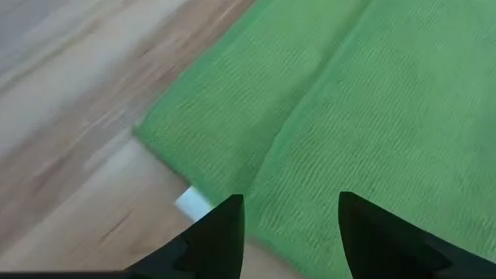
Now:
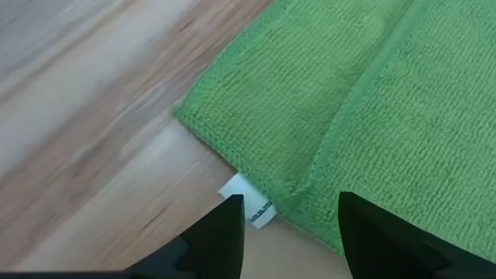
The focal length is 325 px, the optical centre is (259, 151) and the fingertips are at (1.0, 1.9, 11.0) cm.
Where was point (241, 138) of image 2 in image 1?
[195, 154]
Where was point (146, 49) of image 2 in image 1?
[109, 70]
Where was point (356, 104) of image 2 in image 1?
[296, 125]
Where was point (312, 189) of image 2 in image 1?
[257, 199]
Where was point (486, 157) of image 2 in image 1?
[401, 170]
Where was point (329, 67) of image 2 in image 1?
[273, 93]
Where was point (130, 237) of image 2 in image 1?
[93, 243]
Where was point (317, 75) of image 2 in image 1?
[262, 100]
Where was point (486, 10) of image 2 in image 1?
[403, 48]
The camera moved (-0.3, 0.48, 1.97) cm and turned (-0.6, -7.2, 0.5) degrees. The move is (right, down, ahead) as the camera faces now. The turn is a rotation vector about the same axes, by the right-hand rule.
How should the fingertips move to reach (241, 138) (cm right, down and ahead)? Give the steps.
In image 1: (195, 154)
Lens distortion: small
Corrected for the turn = (195, 154) rotated by (0.6, 7.2, -0.5) degrees = (237, 151)
Parallax in y = 151 - 138 = 13 px
Pixels from centre = 151 - 151 = 0 px
Depth = (focal length · move down - pixels from centre · move ahead) / parallax = (325 · 0.48 - 0 · 1.97) / 13 = (156 - 0) / 13 = 156 / 13 = 12.0 cm
Right of the camera = (x - centre x) · depth / focal length = (241 - 259) · 12.0 / 325 = -0.7 cm
Down from the camera = (y - centre y) · depth / focal length = (138 - 151) · 12.0 / 325 = -0.5 cm
From the fingertips = (right, down, depth) - fingertips = (-0.7, -0.5, 12.0) - (1.0, 1.9, 11.0) = (-1.7, -2.4, 1.0) cm
Would the fingertips close on that exact spot? no
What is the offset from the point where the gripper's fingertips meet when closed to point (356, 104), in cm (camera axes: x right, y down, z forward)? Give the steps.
In image 1: (296, 125)
Lens distortion: small
Corrected for the turn = (296, 125) rotated by (0.6, 7.2, -0.5) degrees = (338, 120)
Parallax in x = 338 - 356 = -18 px
Pixels from centre = 338 - 259 = 79 px
Depth = (focal length · move right - pixels from centre · move ahead) / parallax = (325 · (-0.3) - 79 · 1.97) / (-18) = (-97.5 - 155.63) / (-18) = -253.13 / (-18) = 14.1 cm
Right of the camera = (x - centre x) · depth / focal length = (356 - 259) · 14.1 / 325 = 4.2 cm
Down from the camera = (y - centre y) · depth / focal length = (104 - 151) · 14.1 / 325 = -2.0 cm
From the fingertips = (right, down, depth) - fingertips = (4.2, -2.0, 14.1) - (1.0, 1.9, 11.0) = (3.2, -3.9, 3.1) cm
Would the fingertips close on that exact spot? no
